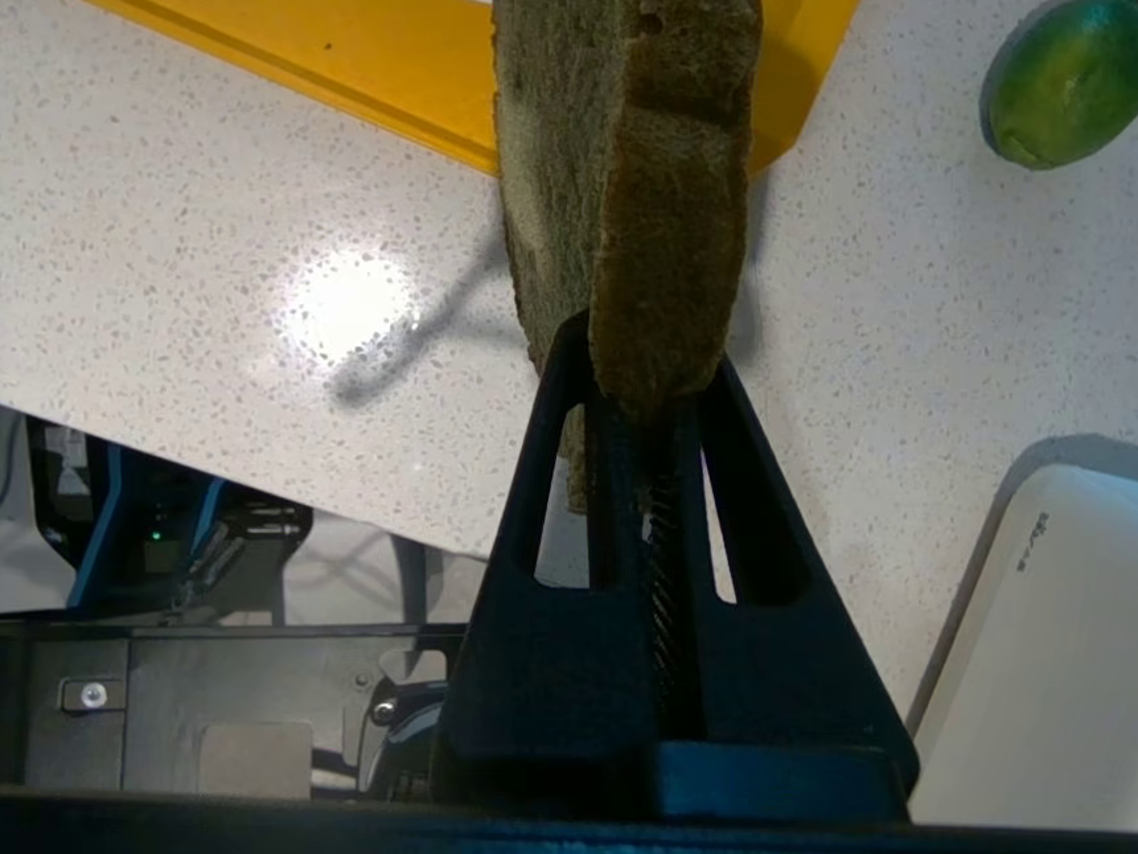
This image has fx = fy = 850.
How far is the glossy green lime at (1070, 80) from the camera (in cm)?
40.5
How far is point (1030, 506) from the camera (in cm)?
45.2
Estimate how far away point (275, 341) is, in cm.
42.4
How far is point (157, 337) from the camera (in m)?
0.417
